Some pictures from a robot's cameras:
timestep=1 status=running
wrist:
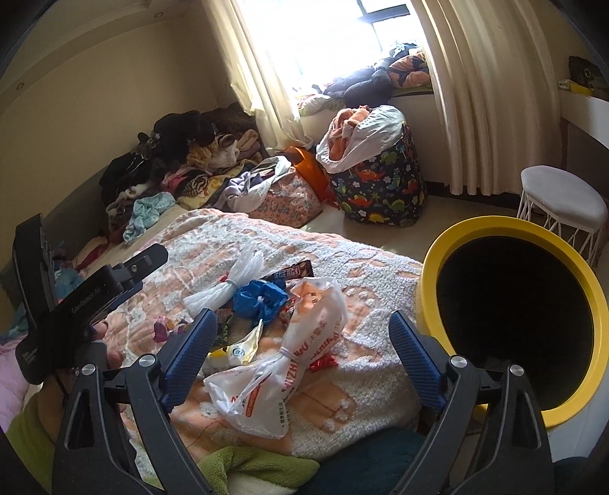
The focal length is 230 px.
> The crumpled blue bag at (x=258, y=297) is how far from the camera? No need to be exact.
Looks like 29 cm.
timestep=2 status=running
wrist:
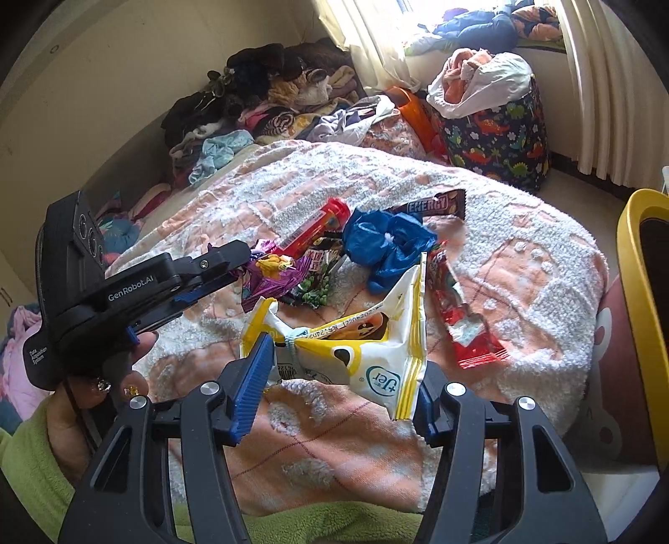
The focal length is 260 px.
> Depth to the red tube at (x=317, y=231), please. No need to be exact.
Somewhere near 24 cm.
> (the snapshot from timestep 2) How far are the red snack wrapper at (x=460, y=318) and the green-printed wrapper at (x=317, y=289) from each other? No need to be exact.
Roughly 11 cm in a straight line.
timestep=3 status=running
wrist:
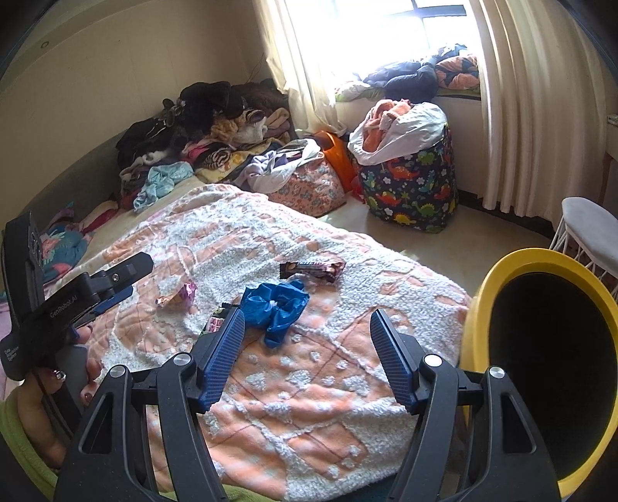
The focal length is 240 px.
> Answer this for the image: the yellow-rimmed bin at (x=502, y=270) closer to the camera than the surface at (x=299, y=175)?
Yes.
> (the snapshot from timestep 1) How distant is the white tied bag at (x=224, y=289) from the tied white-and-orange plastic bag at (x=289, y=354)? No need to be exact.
~14 cm
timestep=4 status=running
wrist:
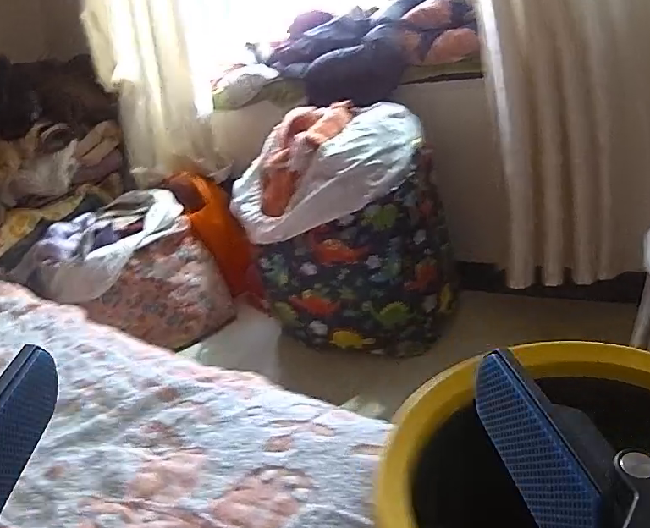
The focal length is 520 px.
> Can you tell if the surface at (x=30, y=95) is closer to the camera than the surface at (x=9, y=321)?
No.
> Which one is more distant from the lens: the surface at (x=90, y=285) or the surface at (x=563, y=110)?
My answer is the surface at (x=90, y=285).
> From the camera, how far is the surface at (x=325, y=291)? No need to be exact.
About 127 cm.
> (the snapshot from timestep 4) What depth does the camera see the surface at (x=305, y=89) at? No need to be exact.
157 cm from the camera.
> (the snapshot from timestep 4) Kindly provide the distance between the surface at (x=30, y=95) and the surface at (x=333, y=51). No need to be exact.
Close to 107 cm.
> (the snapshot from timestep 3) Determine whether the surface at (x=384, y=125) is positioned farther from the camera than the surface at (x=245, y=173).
No.
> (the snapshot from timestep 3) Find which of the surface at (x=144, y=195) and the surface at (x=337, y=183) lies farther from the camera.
The surface at (x=337, y=183) is more distant.
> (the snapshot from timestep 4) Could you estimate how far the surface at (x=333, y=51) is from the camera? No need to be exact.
Around 149 cm.
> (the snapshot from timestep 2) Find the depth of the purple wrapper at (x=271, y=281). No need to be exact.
Somewhere near 18 cm.
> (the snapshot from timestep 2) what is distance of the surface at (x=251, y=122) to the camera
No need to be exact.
Roughly 135 cm from the viewpoint.
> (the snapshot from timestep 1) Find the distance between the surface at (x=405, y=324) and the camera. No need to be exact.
It's roughly 10 cm from the lens.
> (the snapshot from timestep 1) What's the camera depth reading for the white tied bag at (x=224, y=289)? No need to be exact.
That's 29 cm.
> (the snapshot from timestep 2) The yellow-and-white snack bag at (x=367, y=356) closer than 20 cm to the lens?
Yes.
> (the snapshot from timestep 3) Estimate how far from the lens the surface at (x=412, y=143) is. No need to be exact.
82 cm from the camera.
